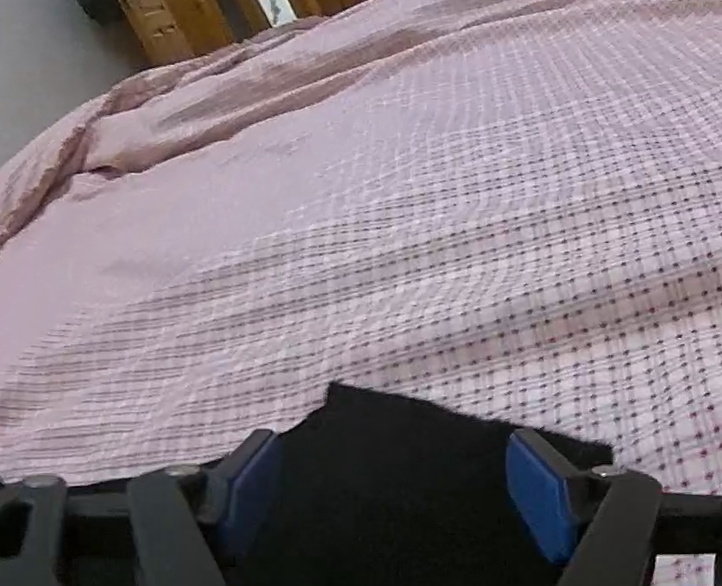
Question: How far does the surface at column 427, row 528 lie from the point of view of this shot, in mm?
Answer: About 189 millimetres.

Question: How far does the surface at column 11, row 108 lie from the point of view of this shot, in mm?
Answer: About 2294 millimetres.

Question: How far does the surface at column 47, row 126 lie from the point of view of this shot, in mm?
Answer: About 2470 millimetres.

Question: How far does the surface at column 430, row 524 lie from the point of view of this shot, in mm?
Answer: About 189 millimetres.

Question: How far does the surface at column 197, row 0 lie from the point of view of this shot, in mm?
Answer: About 3177 millimetres.

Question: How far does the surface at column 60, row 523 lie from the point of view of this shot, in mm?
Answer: About 77 millimetres.

